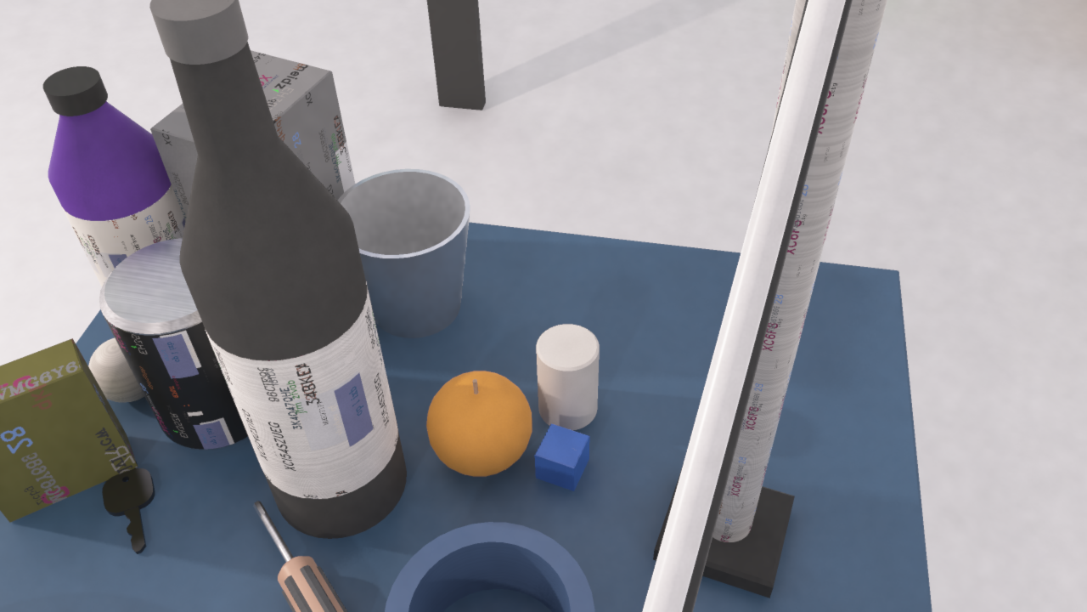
- Depth of the cube located at (562, 456) from the viewer? Answer in mm. Leave out the unit.
= 529
- From the camera's point of view, is the key located at (130, 501) or the cup located at (408, 227) farther away?
= cup
- what is distance of the surface at (344, 364) to the camera
Answer in mm. Leave out the unit.
= 436
- Which is closer: the surface at (218, 375), the bottle located at (280, 289)?
= bottle located at (280, 289)
- How far does the surface at (476, 36) lie from the point of view of this shot? Answer in mm. Leave out the unit.
= 2202
- Please give distance of the cup located at (408, 227) from the bottle located at (280, 289). Answer in mm. Leave out the unit.
= 256
- From where the camera stands, is the surface at (453, 428) or the surface at (232, 139) closer?
= surface at (232, 139)
